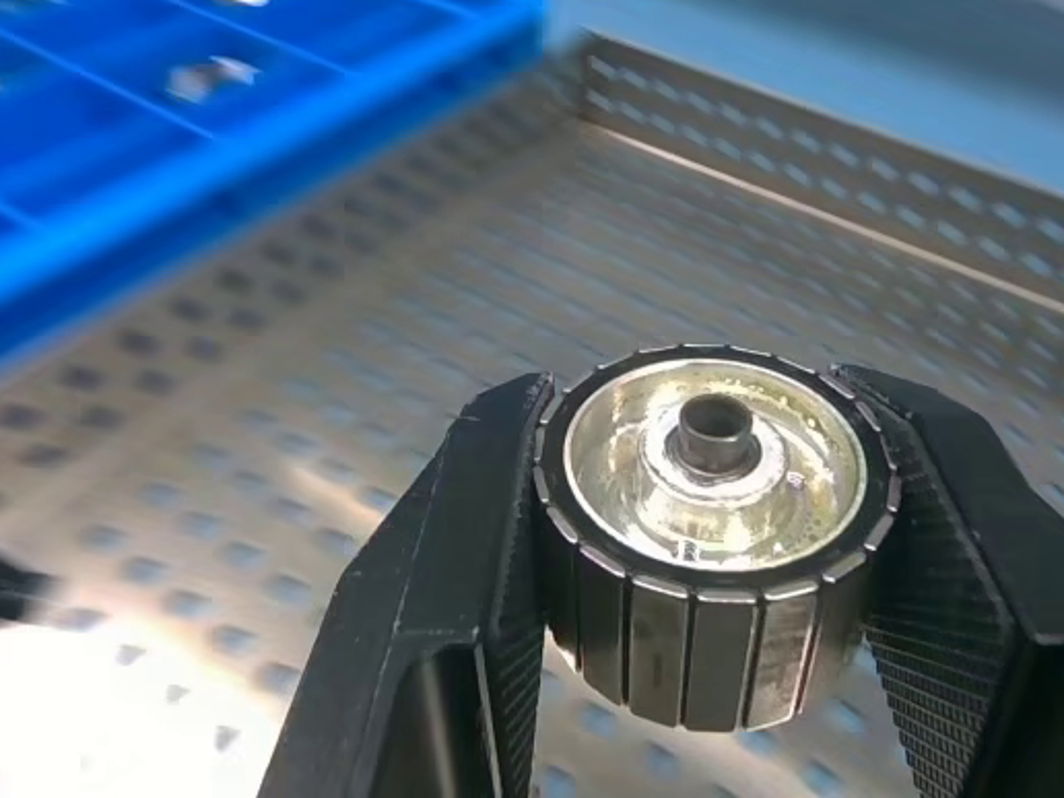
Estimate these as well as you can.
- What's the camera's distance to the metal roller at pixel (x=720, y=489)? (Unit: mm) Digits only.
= 73
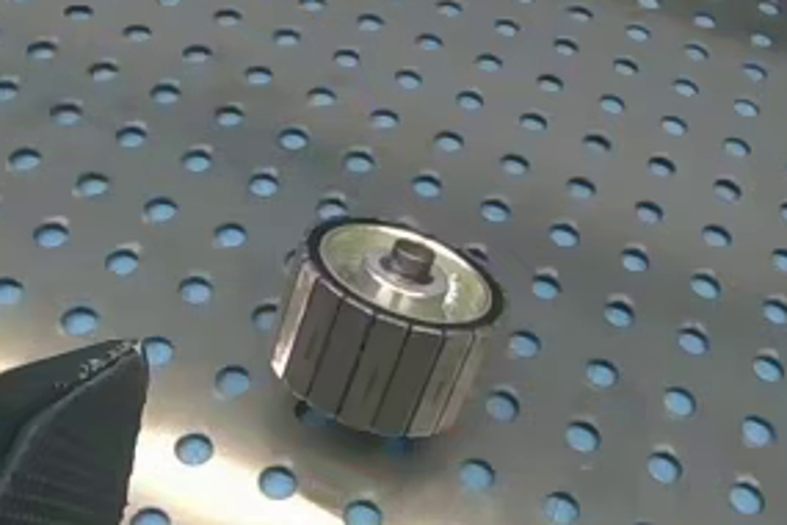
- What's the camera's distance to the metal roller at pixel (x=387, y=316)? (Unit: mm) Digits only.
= 177
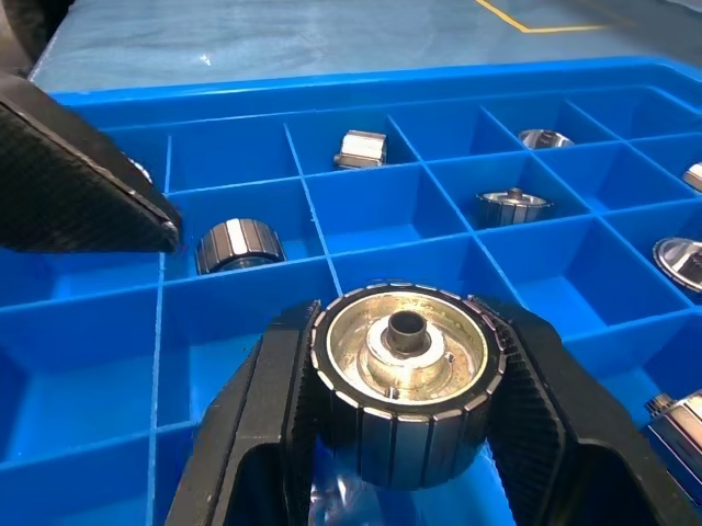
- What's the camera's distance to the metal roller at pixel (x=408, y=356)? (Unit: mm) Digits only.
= 75
